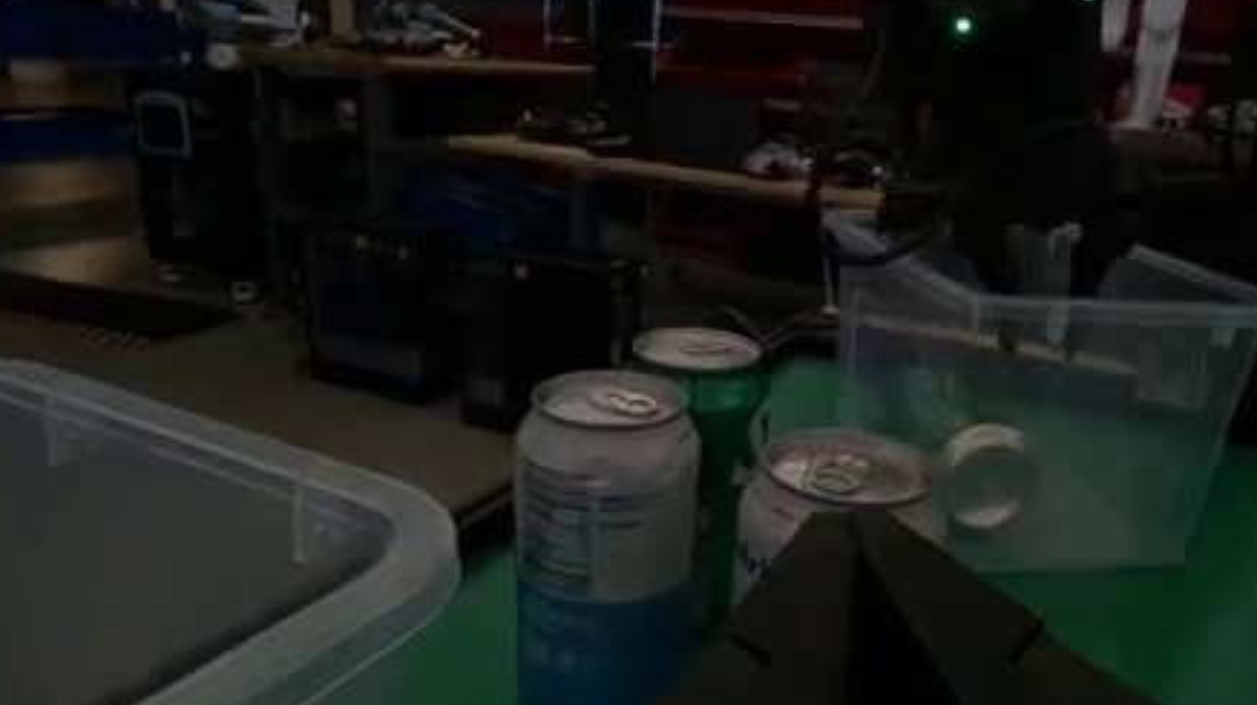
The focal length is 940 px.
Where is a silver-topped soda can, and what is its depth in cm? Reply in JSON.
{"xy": [835, 470], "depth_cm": 28.2}
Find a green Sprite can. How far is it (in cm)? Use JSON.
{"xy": [706, 358], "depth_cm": 38.1}
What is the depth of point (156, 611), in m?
0.241
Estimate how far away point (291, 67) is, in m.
3.374
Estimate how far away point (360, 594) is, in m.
0.160
